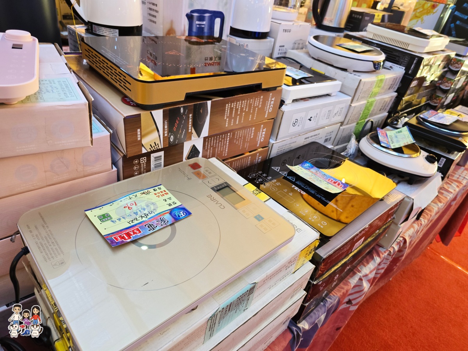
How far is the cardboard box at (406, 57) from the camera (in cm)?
135.3
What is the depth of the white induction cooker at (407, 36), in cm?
130.9
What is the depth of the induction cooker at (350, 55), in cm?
123.7
